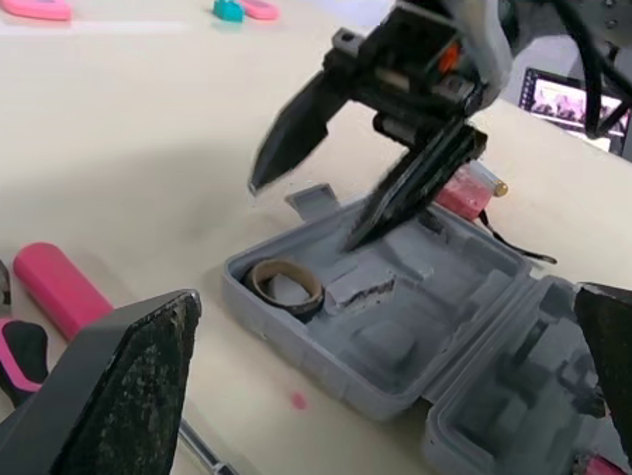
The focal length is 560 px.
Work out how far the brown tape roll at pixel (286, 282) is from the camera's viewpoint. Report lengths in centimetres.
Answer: about 29.6 centimetres
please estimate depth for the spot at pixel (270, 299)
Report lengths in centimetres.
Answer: about 27.5 centimetres
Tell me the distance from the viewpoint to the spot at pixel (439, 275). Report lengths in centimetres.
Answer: about 34.6 centimetres
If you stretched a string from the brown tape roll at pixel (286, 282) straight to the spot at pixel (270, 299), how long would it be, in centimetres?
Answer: about 2.3 centimetres
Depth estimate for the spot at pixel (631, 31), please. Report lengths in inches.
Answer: about 10.1 inches
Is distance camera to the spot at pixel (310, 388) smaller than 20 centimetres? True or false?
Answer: false
